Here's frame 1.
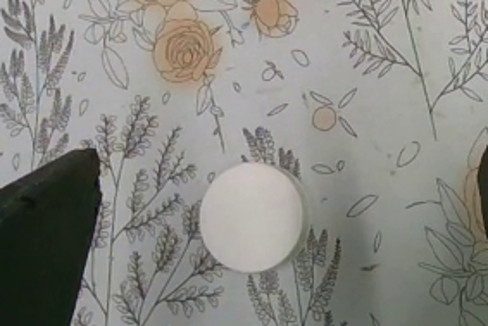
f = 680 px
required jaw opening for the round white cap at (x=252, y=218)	3.9 cm
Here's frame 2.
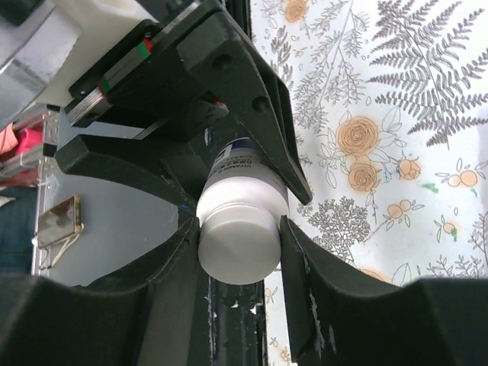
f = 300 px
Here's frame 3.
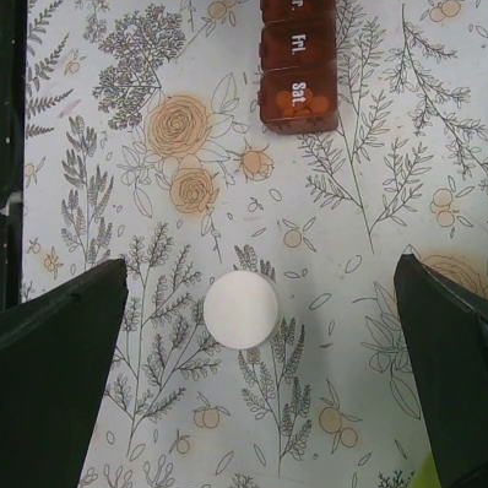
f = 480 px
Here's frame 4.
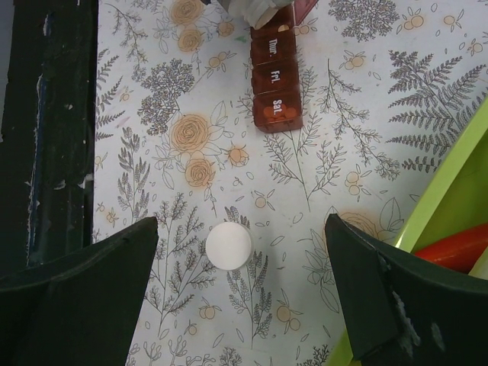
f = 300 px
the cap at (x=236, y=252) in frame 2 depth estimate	13.7 cm
